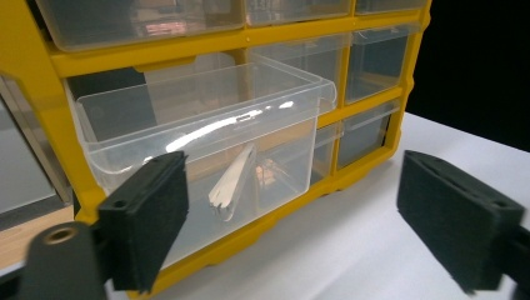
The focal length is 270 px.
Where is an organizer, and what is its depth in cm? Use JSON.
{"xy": [90, 24], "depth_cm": 14.3}
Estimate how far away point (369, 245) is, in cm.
29.3
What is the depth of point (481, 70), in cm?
75.3
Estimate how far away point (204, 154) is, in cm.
11.2
